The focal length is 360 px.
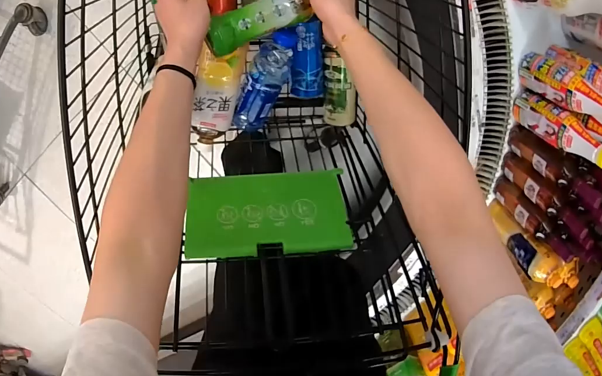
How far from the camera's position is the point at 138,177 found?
322 millimetres

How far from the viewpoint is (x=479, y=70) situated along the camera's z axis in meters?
0.701

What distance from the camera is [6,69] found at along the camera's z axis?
862 mm

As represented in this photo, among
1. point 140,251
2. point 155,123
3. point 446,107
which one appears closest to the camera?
point 140,251

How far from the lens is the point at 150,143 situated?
342 millimetres

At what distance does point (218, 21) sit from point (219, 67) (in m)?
0.097

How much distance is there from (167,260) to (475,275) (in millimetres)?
283

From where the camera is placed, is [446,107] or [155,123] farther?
[446,107]

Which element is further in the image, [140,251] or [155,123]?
[155,123]

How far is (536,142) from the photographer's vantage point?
0.726 metres

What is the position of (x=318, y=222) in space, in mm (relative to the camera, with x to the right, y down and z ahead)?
(27, 53, 555)

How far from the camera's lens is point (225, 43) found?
498 mm

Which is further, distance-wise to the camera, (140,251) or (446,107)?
(446,107)

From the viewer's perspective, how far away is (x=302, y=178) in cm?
62.7

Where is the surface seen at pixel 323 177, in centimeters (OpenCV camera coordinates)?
(3.9, -1.8, 62.4)

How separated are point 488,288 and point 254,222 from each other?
0.370m

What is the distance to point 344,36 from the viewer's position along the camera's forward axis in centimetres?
41.6

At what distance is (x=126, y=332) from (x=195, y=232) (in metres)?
0.295

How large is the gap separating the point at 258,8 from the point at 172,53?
17.6cm

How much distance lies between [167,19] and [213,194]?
292mm

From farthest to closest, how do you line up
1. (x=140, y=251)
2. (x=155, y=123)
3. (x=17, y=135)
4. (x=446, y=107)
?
(x=17, y=135) > (x=446, y=107) > (x=155, y=123) > (x=140, y=251)

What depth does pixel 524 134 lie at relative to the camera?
2.475 feet

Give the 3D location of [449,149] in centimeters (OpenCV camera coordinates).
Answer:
(14.1, -3.6, 31.8)
